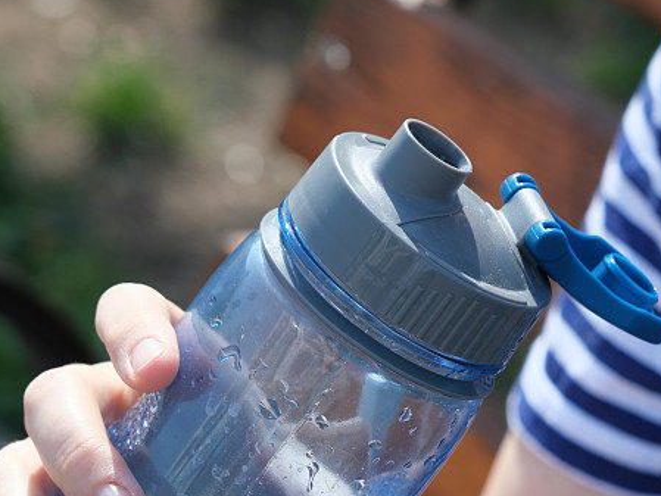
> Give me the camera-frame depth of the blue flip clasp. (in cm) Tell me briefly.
The depth is 49.7 centimeters.
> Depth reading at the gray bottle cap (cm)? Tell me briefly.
The gray bottle cap sits about 47.1 centimeters away.
